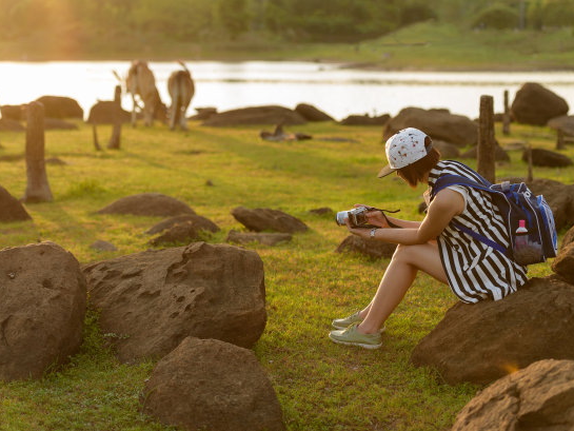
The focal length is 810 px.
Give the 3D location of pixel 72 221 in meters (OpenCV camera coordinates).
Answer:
(-3.63, 0.11, 13.71)

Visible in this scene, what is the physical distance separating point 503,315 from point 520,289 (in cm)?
31

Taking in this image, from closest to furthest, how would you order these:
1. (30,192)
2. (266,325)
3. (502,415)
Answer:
(502,415), (266,325), (30,192)

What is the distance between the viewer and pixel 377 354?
7.01 meters

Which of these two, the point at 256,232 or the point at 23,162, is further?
the point at 23,162

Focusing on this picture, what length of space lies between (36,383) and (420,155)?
11.2ft

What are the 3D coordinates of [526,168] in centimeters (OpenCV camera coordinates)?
(580, -115, 1949)

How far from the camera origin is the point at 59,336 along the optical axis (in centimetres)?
642

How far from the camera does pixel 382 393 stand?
20.5ft

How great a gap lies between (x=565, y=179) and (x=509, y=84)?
45572 mm

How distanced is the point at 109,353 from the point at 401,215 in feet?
25.6

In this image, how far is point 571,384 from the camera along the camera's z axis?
173 inches

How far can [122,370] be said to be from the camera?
6.51 meters

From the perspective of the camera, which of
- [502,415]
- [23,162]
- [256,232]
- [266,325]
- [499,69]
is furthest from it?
[499,69]

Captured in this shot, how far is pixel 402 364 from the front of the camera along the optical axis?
6.78 meters

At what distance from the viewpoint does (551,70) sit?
73396 mm

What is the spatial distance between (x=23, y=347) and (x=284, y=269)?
4271 millimetres

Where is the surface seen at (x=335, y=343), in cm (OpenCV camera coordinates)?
(44, 114, 724)

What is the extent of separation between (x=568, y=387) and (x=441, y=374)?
2.03 m

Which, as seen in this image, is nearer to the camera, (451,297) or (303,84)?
(451,297)

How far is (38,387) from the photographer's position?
20.3 feet

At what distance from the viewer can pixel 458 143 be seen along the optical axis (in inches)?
1010

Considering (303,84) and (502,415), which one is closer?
(502,415)
